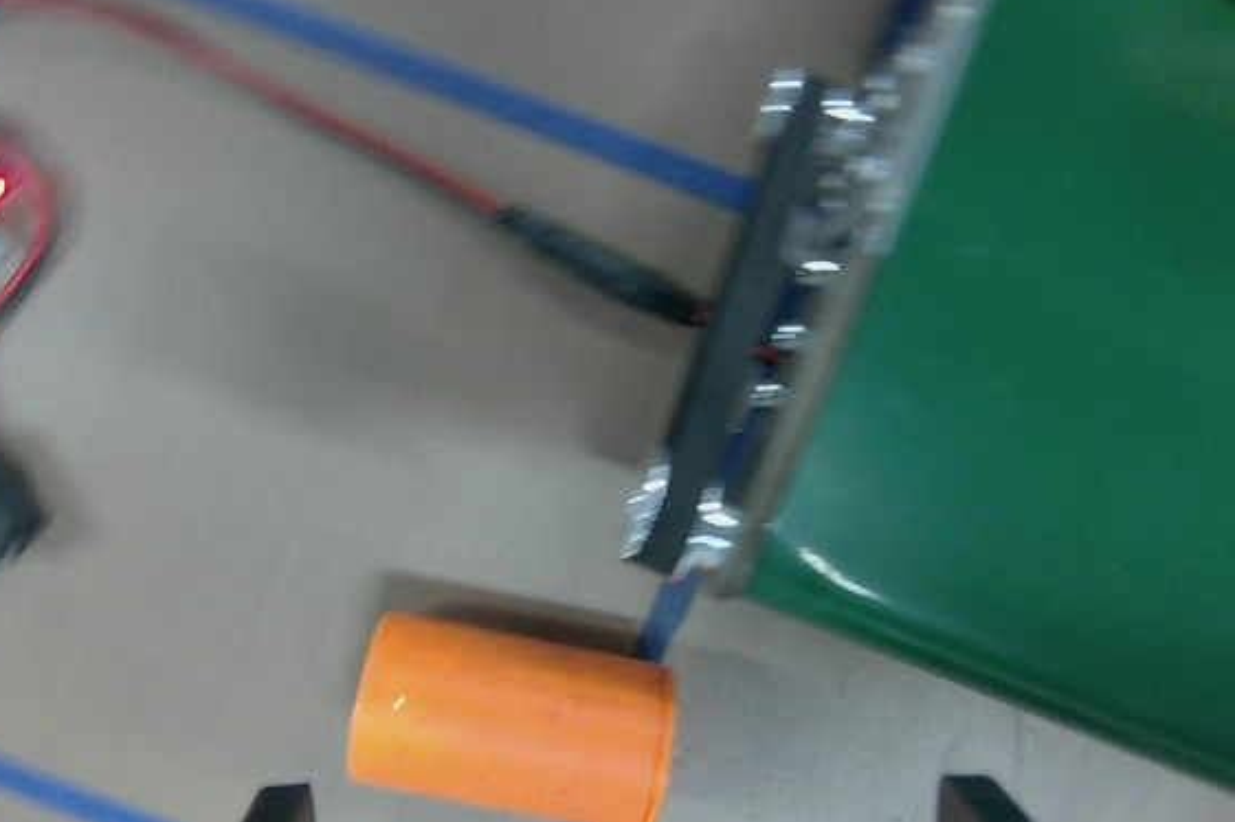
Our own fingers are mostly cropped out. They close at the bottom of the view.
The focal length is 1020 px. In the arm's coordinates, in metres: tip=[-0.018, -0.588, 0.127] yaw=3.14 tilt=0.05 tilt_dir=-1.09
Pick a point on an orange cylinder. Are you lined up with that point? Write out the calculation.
Orange cylinder: at (471, 715)
Where the gripper would land: (595, 604)
Offset right in the picture ~ -0.033 m
Offset up in the picture ~ -0.018 m
Picture right, in the arm's axes = (cos(yaw), sin(yaw)) = (cos(3.14), sin(3.14)) = (-1.000, 0.002)
Picture up, in the arm's axes = (-sin(yaw), cos(yaw)) = (-0.002, -1.000)
Move = offset right * picture right + offset up * picture up = -0.033 * (-1.000, 0.002) + (-0.018) * (-0.002, -1.000) = (0.033, 0.018) m
Target = tip + move = (-0.018, -0.588) + (0.033, 0.018) = (0.015, -0.570) m
Distance to move = sqrt(0.033**2 + 0.018**2) = 0.038 m
Lined up (within 0.02 m)? 0.038 >= 0.02, so no
